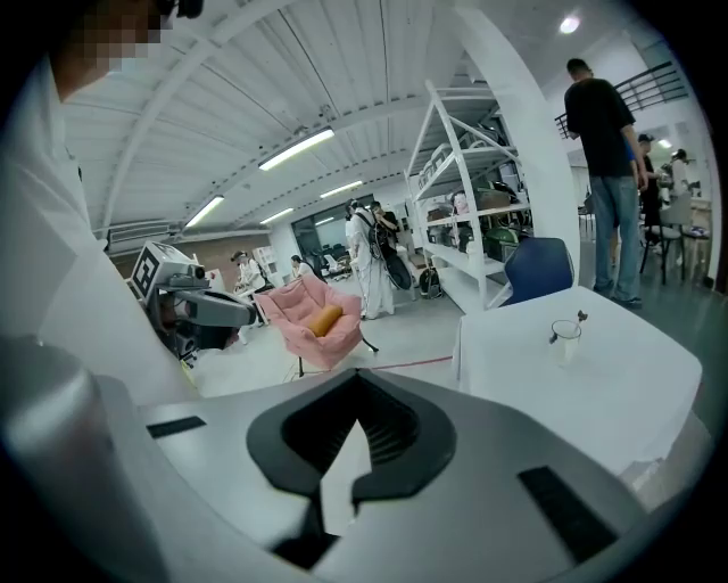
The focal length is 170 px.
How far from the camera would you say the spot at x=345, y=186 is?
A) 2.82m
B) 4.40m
B
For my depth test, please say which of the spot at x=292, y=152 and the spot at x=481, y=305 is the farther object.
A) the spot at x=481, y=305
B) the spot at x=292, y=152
B
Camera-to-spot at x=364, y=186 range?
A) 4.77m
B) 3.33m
A
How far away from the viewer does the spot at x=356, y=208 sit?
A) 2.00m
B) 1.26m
A
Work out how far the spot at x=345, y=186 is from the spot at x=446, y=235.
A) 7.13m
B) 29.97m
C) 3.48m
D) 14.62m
C
